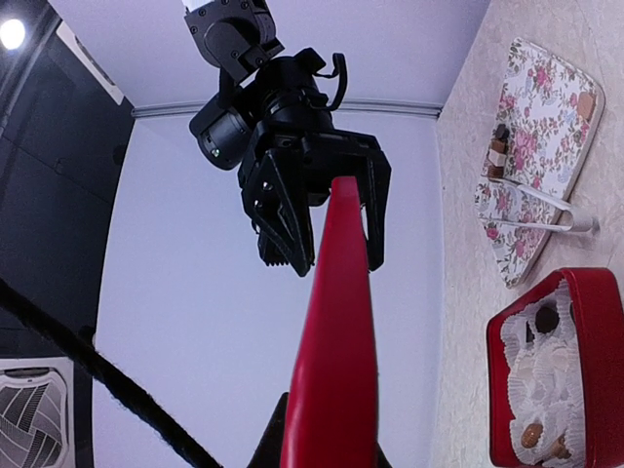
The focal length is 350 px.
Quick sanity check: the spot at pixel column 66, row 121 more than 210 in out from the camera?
no
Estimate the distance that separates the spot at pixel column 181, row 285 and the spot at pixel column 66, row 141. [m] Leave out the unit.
2.23
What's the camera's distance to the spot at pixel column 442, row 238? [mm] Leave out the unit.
832
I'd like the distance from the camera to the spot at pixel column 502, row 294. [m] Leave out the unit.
0.46
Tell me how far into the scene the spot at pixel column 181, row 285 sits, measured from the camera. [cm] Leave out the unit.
86
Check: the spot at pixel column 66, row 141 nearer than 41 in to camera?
no
